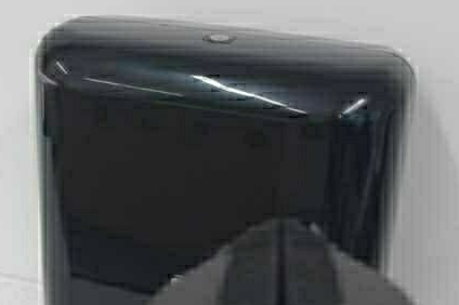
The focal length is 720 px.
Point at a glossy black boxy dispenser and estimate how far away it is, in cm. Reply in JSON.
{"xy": [220, 166], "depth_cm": 53.7}
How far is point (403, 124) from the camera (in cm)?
55.5
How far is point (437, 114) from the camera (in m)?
0.656
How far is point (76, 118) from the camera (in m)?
0.553
